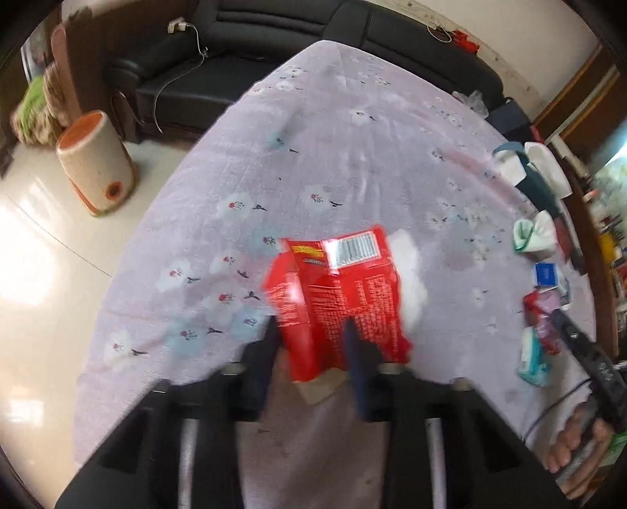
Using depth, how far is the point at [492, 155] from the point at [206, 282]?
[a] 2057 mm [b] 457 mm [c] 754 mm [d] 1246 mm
b
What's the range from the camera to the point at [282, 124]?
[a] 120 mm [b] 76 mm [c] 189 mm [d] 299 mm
c
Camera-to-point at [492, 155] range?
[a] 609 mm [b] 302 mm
b
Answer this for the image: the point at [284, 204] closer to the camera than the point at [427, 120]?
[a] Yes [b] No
a
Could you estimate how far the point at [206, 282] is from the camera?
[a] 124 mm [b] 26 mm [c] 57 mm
a
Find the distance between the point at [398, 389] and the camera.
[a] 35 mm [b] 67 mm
b
